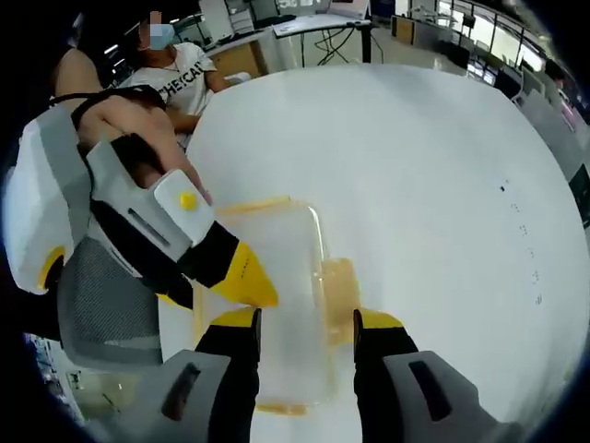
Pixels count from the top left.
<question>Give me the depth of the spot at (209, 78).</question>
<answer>~58.5 centimetres</answer>
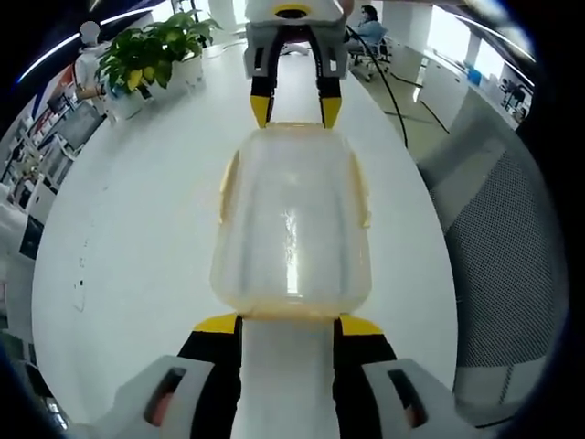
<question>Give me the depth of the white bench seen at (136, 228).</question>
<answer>~22.7 centimetres</answer>
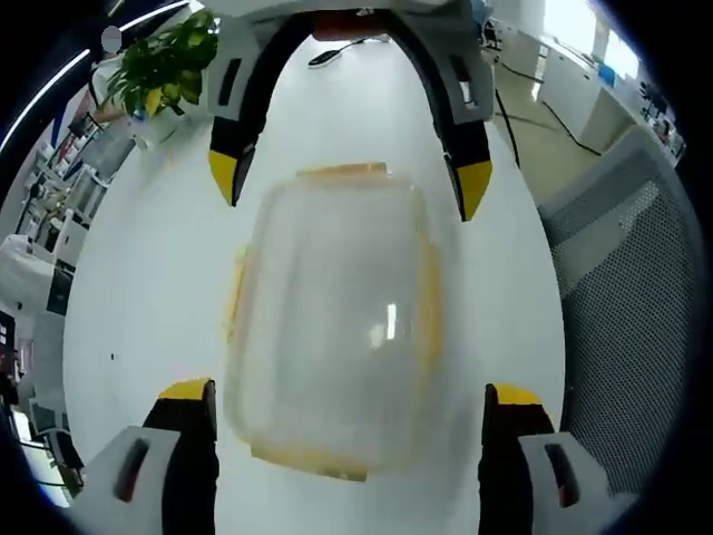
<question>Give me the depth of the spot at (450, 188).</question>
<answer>~21.4 centimetres</answer>
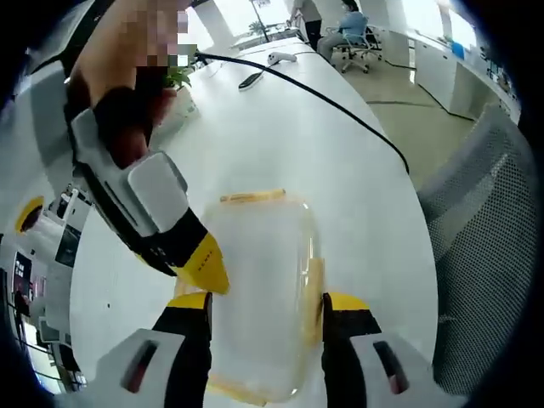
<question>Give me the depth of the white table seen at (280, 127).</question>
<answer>~31.9 centimetres</answer>
